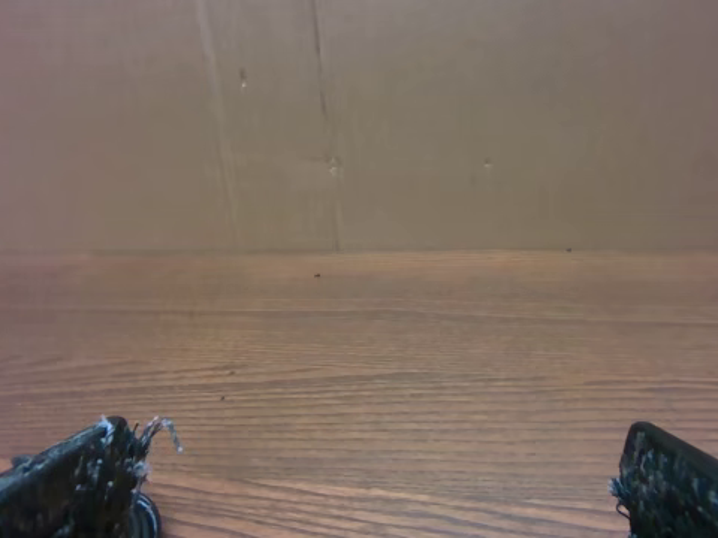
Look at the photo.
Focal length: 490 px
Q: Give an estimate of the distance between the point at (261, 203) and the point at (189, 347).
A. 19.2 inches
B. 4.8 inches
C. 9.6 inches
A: C
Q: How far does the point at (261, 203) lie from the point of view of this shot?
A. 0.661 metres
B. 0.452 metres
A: A
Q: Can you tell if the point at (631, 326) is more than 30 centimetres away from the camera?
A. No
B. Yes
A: B
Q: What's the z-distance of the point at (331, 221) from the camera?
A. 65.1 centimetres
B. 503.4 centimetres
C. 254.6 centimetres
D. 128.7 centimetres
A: A
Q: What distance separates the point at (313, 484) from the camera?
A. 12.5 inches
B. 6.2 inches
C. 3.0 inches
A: A
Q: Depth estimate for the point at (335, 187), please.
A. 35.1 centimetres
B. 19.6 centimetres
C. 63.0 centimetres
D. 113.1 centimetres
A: C
